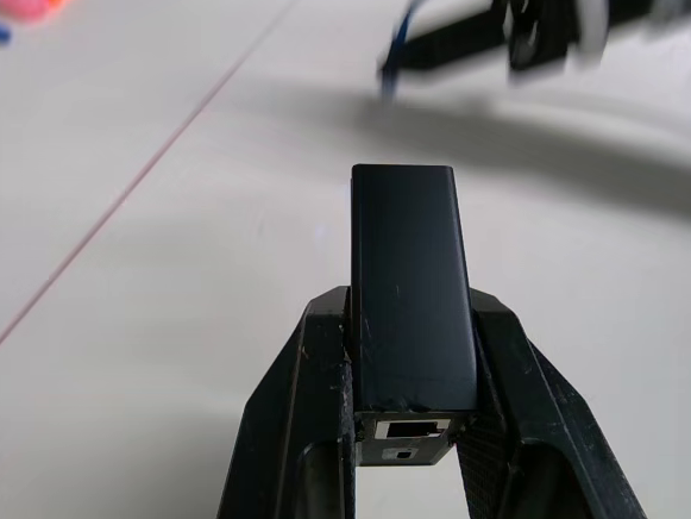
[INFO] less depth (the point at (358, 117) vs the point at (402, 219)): the point at (402, 219)
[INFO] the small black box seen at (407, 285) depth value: 7.6 cm
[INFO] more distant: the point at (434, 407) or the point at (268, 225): the point at (268, 225)
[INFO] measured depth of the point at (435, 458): 8.3 cm
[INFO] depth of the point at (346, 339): 7.5 cm
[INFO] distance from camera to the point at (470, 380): 6.7 cm
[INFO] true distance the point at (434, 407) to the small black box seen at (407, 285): 2.0 cm
